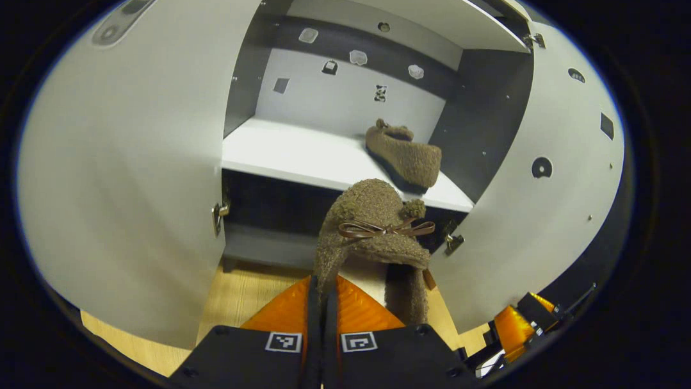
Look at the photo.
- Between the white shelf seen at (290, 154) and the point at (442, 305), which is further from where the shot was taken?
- the point at (442, 305)
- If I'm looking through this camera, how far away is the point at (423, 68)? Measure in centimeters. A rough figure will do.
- 44 centimeters
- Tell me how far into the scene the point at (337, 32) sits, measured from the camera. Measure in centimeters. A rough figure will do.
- 35 centimeters
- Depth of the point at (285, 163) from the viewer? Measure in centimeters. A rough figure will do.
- 30 centimeters
